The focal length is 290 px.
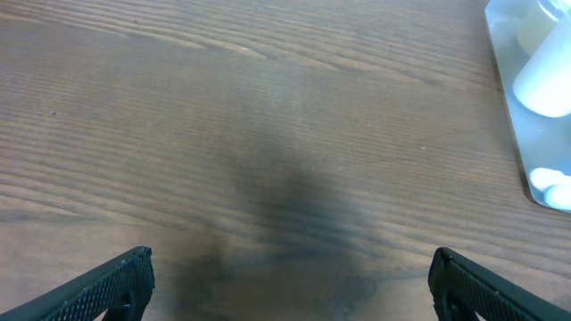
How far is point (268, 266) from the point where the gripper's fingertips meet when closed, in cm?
9.6

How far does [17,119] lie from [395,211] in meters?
0.295

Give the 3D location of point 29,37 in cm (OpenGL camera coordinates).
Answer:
(-23.9, 11.5, -26.6)

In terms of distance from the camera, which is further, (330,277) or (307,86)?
(307,86)

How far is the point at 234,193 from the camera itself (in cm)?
20.8

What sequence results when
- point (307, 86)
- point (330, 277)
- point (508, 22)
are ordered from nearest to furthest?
1. point (330, 277)
2. point (307, 86)
3. point (508, 22)

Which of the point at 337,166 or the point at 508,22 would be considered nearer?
the point at 337,166

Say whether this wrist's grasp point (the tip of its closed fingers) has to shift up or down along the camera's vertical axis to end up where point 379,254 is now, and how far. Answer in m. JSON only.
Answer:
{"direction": "down", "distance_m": 0.030}

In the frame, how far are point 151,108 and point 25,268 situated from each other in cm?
13.5

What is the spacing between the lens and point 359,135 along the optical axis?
0.248 meters

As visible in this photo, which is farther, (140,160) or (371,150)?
(371,150)

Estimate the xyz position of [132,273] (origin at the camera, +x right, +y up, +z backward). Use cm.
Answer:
(-4.6, -3.4, -8.6)

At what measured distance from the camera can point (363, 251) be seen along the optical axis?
0.196 m

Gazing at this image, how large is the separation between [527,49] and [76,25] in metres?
0.491

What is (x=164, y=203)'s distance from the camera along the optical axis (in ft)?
0.649

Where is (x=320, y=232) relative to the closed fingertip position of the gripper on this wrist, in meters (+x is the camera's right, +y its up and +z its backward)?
(0.024, -0.015, -0.105)

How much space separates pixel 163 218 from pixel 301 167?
0.342ft

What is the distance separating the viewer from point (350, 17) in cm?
34.0

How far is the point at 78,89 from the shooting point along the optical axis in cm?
24.1

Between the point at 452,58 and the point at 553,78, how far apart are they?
9.3 cm

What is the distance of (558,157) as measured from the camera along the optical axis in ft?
0.850

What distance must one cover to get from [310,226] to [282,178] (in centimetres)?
4.2

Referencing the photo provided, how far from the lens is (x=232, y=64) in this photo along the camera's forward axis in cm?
27.7

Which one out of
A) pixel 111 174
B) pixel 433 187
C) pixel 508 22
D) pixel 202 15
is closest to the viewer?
pixel 111 174

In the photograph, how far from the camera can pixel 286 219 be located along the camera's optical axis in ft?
0.662

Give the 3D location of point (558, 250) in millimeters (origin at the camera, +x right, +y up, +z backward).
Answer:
(200, -66, -212)

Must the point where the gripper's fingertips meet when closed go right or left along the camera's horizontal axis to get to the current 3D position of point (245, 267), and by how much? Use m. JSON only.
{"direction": "left", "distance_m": 0.025}
